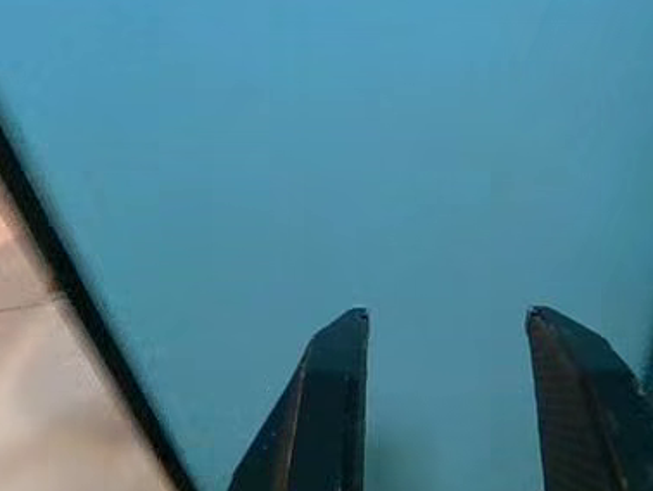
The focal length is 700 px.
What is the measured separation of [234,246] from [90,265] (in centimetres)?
9.4

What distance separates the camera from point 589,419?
0.254 ft

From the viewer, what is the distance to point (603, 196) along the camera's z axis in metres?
0.484

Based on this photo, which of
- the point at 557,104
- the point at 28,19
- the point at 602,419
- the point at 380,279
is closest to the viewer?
the point at 602,419

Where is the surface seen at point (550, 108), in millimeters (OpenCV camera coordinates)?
(140, -86, 428)

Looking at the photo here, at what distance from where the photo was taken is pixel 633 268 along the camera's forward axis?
53.7cm

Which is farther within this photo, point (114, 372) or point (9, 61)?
point (114, 372)

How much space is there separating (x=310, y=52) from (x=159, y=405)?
13.11 inches

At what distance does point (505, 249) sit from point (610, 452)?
0.446 meters

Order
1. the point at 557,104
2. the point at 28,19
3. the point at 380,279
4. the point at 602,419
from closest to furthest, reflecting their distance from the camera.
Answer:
the point at 602,419, the point at 28,19, the point at 557,104, the point at 380,279

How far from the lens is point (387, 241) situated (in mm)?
486

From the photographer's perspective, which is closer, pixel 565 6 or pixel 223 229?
pixel 565 6

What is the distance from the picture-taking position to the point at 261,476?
0.074 m

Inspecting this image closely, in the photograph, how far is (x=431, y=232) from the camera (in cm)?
48.6

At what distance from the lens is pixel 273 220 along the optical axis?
18.24 inches

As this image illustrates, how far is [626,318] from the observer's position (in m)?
0.576

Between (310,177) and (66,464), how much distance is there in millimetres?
675

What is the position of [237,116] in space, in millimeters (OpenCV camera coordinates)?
(-50, -74, 409)

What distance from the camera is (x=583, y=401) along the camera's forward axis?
80mm

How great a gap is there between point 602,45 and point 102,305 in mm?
368

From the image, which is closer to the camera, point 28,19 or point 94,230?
point 28,19

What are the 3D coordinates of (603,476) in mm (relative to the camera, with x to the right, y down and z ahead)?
(29, 24, 72)
